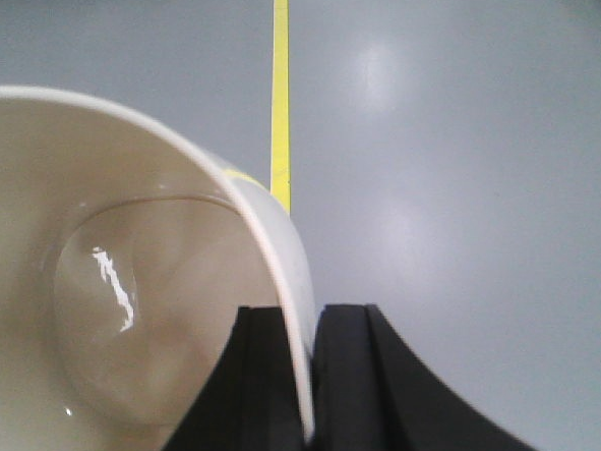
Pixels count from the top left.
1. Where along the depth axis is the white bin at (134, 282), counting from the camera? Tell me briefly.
Approximately 0.21 m.
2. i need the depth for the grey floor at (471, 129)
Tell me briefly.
Depth: 1.48 m.
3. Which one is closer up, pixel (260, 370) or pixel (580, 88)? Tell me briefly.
The closer one is pixel (260, 370).
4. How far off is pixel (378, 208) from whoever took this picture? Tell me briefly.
Approximately 1.34 m.
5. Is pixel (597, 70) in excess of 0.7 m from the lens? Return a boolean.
True
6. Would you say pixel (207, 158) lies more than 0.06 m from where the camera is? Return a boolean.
True
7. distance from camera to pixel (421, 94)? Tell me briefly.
1.56 m, roughly.
